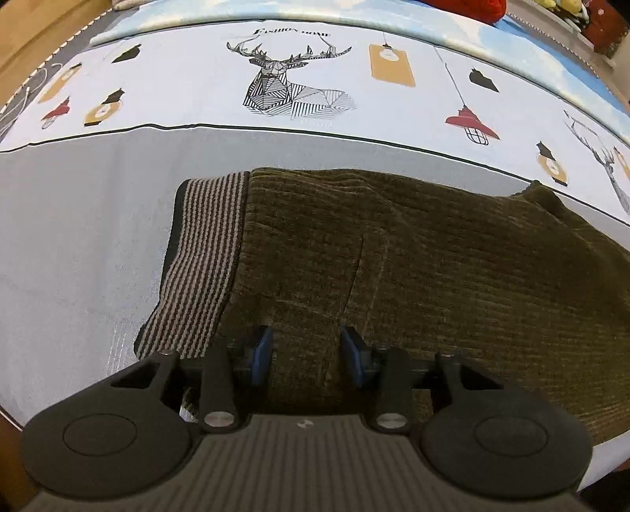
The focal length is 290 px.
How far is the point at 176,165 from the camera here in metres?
0.225

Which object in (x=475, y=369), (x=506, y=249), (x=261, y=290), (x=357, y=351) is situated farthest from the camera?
(x=506, y=249)

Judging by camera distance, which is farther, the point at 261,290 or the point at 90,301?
the point at 90,301

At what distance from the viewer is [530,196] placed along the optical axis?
0.200 m

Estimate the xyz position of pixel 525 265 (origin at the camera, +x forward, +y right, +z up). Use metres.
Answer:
(0.169, 0.158, -0.002)

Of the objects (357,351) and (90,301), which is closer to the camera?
(357,351)

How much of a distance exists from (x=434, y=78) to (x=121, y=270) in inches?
16.36

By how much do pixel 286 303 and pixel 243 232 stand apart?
0.131 feet

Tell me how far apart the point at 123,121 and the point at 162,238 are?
7.09 inches

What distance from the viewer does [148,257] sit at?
0.189 m

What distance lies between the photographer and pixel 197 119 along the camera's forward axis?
0.822 ft

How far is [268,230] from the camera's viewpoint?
14.3 cm

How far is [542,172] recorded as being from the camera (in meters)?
0.254

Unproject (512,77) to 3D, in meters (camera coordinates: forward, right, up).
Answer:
(0.358, 0.379, 0.342)

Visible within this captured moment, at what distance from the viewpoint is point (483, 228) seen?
168 millimetres

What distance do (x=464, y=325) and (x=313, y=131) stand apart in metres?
0.201

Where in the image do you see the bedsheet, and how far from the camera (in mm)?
(79, 221), 199 mm

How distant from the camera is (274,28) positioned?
346 mm
